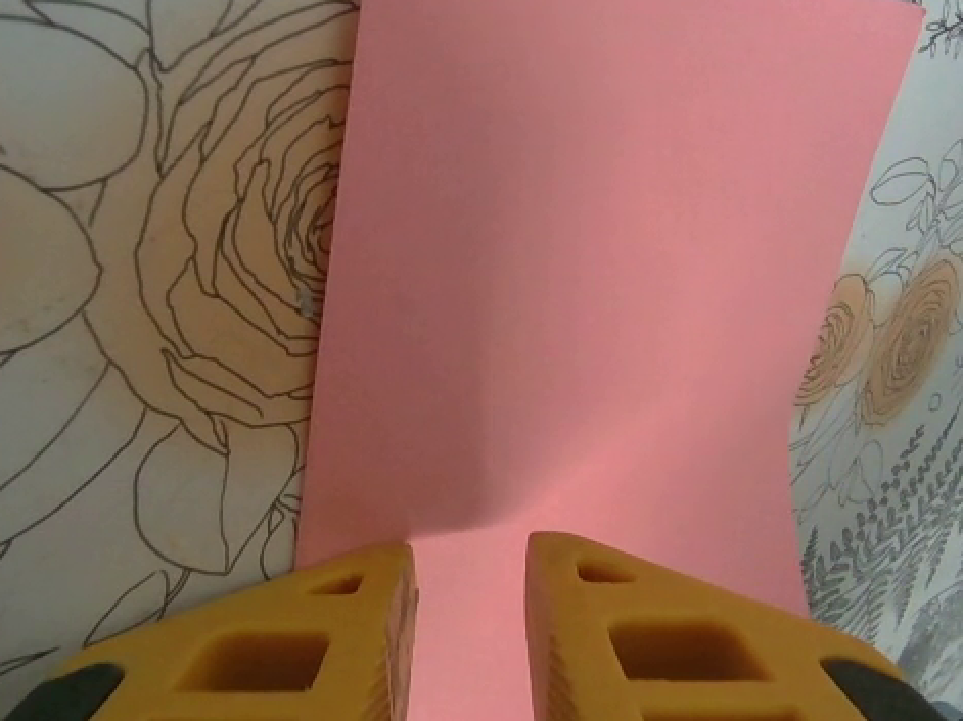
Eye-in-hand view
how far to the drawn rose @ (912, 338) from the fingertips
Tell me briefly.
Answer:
Estimated at 0.124 m.
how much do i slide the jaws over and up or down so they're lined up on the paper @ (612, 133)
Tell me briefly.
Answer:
Move the gripper 0.015 m to the right and 0.049 m up.
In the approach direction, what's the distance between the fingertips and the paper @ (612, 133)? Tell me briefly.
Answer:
I'd say 0.014 m.
